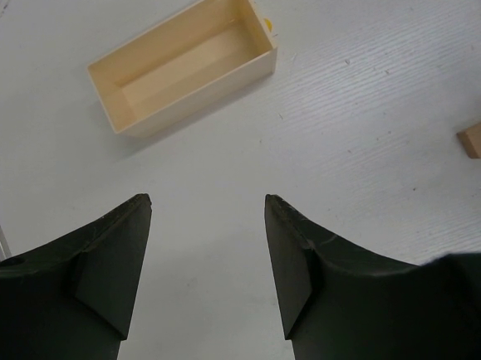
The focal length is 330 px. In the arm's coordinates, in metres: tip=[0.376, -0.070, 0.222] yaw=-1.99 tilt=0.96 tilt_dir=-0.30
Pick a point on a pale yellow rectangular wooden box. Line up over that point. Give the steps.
Pale yellow rectangular wooden box: at (213, 48)
Going straight down, the gripper lands at: (245, 190)
Offset right in the image ≈ -0.033 m
Offset up in the image ≈ 0.157 m
Image right, in the arm's axes = (cos(yaw), sin(yaw)) = (cos(-1.99), sin(-1.99)) = (-0.407, -0.913)
Image up, in the arm's axes = (-sin(yaw), cos(yaw)) = (0.913, -0.407)
Move = offset right × image right + offset up × image up = -0.033 × (-0.407, -0.913) + 0.157 × (0.913, -0.407) = (0.157, -0.034) m
Goal = tip + move = (0.376, -0.070) + (0.157, -0.034) = (0.533, -0.104) m
Length of the move = √(0.157² + (-0.034)²) = 0.161 m
Already lined up (within 0.02 m)? 0.161 ≥ 0.02, so no
